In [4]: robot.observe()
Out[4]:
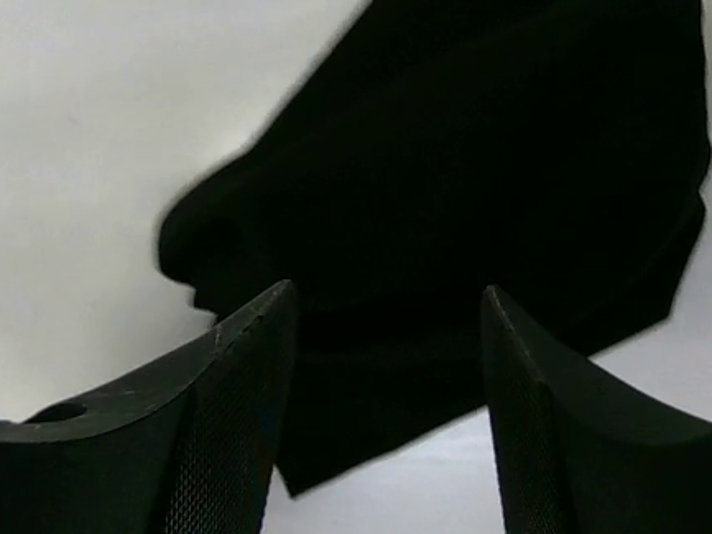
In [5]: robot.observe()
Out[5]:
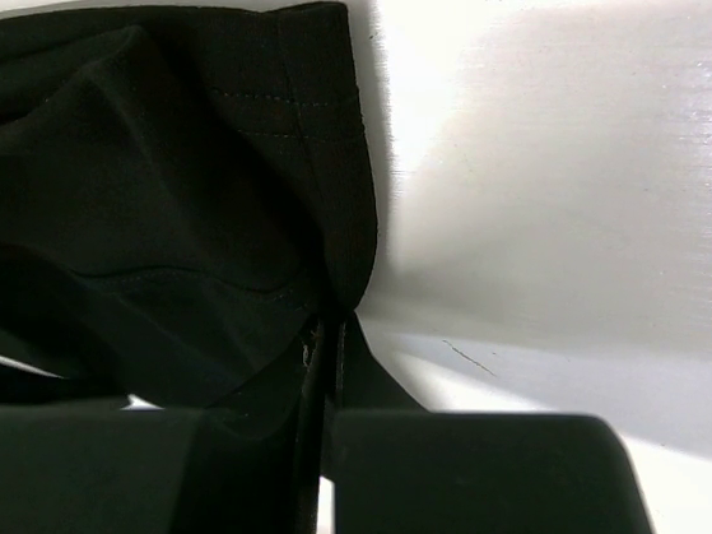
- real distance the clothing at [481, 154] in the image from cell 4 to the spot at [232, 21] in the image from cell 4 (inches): 6
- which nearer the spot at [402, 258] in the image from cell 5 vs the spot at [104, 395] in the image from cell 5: spot at [402, 258] in the image from cell 5
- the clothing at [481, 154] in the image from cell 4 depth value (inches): 11
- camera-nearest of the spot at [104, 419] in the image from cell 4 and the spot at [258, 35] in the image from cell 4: spot at [104, 419] in the image from cell 4
